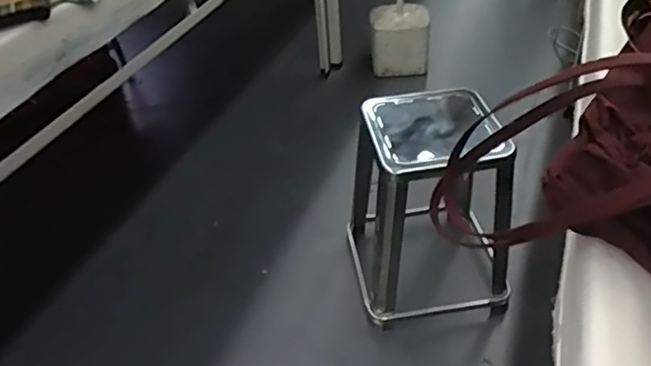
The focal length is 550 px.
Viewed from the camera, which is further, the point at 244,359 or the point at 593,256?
the point at 244,359

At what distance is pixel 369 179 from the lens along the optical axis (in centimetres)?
151.4

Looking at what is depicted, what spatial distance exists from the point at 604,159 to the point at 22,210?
4.326ft

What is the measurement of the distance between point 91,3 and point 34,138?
9.85 inches

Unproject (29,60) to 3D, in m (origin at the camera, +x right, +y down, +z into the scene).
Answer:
(-0.463, -0.193, 0.872)

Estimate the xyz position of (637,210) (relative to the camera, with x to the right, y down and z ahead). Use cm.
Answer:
(27.4, 2.4, 48.0)

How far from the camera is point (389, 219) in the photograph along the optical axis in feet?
3.779

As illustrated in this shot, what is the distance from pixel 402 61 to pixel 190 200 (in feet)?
3.101

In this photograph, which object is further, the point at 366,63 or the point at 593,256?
the point at 366,63

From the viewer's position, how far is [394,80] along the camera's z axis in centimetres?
215.6

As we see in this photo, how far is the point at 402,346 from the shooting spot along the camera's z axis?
1.305 metres

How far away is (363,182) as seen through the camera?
152.2 centimetres

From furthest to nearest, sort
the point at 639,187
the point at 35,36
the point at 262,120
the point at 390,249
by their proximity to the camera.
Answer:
the point at 262,120, the point at 390,249, the point at 35,36, the point at 639,187

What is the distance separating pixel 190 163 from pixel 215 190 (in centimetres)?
14.9

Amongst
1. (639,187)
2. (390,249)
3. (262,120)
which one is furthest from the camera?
(262,120)

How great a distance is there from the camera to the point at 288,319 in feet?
4.403

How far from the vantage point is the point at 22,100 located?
868 millimetres

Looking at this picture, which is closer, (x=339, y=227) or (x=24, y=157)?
(x=24, y=157)

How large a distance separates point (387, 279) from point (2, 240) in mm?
896

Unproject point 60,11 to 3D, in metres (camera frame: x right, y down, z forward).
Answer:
(-0.435, -0.281, 0.912)

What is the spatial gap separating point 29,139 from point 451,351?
0.980m

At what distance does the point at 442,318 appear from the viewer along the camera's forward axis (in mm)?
1348

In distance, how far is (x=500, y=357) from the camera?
49.73 inches
